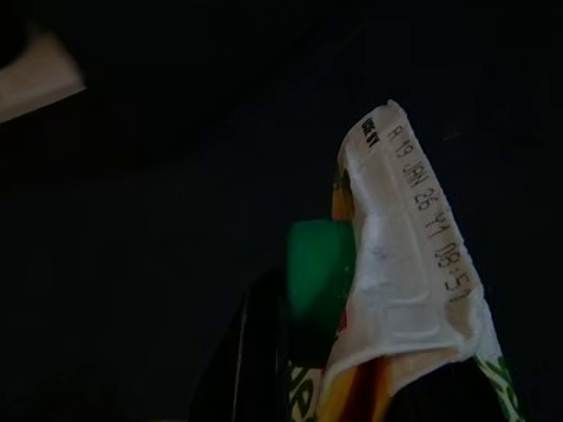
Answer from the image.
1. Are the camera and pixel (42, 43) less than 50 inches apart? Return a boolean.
True
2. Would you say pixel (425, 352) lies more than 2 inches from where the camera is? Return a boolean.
True
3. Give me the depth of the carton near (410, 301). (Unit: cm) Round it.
8 centimeters.
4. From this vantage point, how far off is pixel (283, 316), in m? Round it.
0.09 meters.
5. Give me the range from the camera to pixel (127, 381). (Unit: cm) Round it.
66 centimeters.
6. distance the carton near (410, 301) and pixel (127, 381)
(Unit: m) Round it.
0.64 meters.
